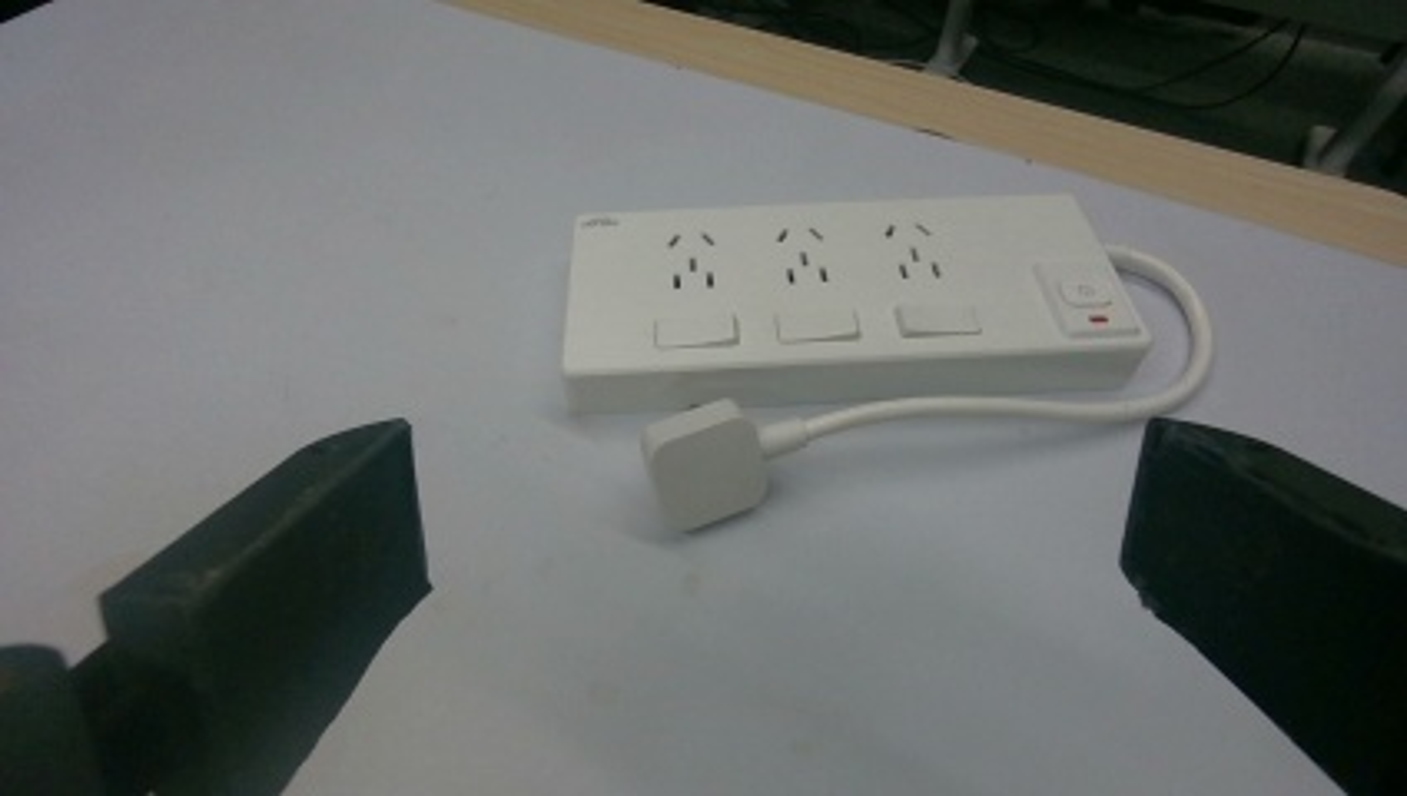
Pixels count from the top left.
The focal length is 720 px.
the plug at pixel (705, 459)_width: 0.036 metres
